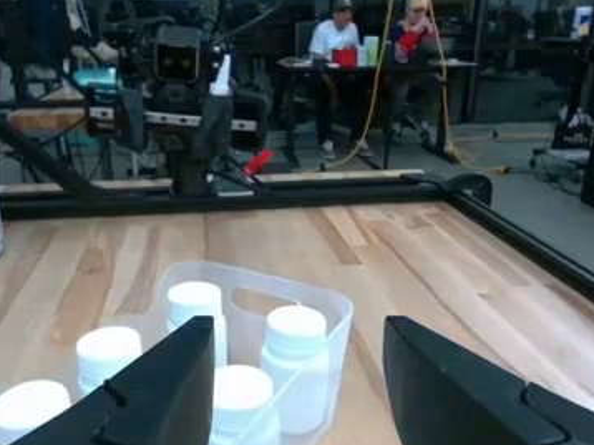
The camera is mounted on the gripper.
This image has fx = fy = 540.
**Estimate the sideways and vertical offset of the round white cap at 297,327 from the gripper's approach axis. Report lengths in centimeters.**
Move the gripper 1.1 cm to the right and 9.4 cm down.

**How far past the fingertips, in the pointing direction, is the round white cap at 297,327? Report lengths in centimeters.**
I'd say 18.6 cm.

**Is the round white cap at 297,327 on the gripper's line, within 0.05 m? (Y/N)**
N

